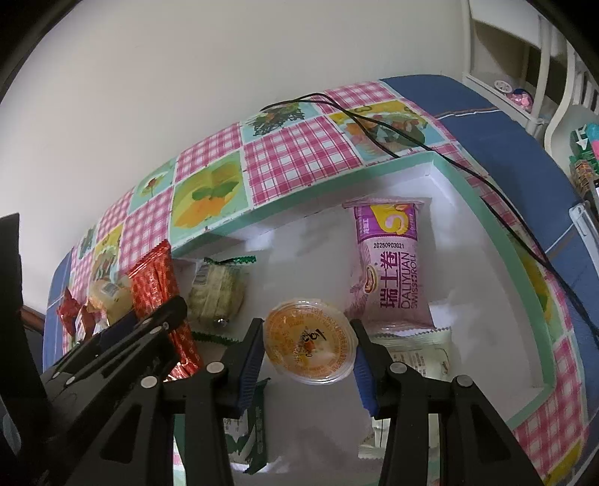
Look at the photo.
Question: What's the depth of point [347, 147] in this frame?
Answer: 23.1 cm

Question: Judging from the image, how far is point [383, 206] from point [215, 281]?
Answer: 14.3 cm

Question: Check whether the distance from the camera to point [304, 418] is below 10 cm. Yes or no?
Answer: No

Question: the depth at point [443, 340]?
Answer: 13.4 cm

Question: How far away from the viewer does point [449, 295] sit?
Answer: 14.5 cm

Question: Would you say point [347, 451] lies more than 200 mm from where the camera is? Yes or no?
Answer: No

